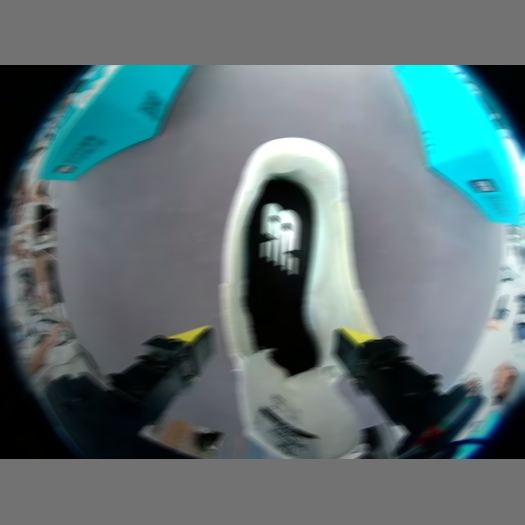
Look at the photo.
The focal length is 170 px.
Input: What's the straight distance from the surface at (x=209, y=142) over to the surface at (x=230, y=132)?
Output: 3 centimetres
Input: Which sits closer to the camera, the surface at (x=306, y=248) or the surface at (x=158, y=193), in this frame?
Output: The surface at (x=306, y=248)
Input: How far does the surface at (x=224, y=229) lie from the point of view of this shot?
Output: 18 centimetres
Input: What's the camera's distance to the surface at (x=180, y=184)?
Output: 17 centimetres
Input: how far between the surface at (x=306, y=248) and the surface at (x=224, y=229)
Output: 9 centimetres
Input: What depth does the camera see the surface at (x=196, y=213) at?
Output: 18 centimetres
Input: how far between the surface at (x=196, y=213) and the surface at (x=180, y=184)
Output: 5 centimetres
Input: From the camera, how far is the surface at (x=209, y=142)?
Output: 16 centimetres
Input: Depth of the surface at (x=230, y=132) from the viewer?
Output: 16 centimetres
